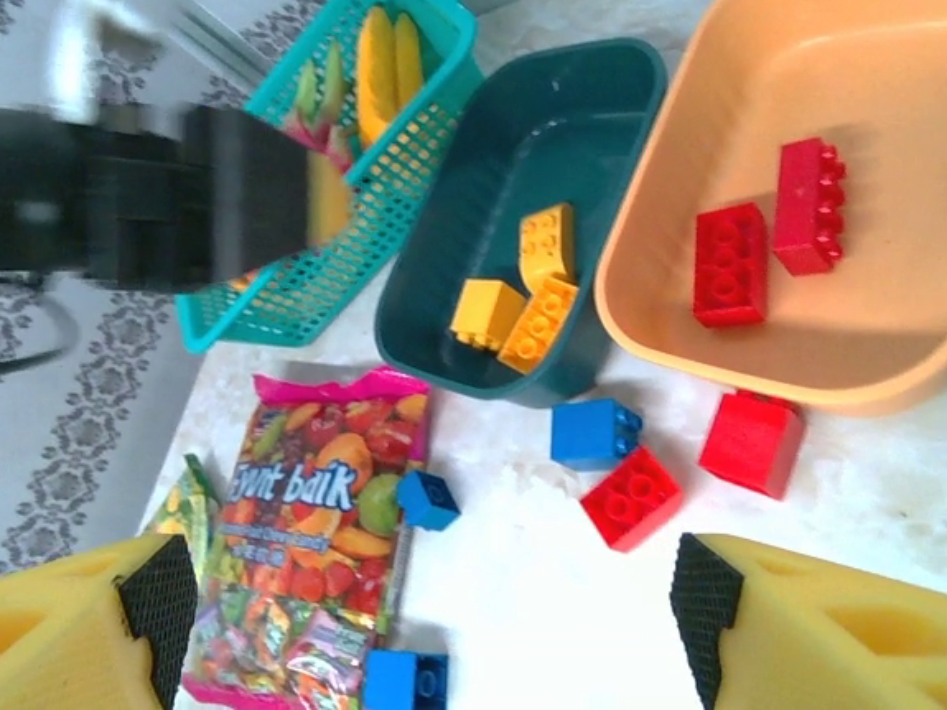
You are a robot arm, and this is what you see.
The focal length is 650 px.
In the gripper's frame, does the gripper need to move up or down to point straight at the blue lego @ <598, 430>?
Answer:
It's down.
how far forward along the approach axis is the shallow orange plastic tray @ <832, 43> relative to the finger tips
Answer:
Close to 335 millimetres.
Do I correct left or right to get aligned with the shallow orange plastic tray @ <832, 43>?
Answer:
The shallow orange plastic tray @ <832, 43>? right.
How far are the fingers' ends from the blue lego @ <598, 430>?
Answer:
273 millimetres, roughly.
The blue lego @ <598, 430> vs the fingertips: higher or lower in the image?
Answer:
In the image, the blue lego @ <598, 430> appears higher than the fingertips.
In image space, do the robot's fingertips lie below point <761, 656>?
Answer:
No.
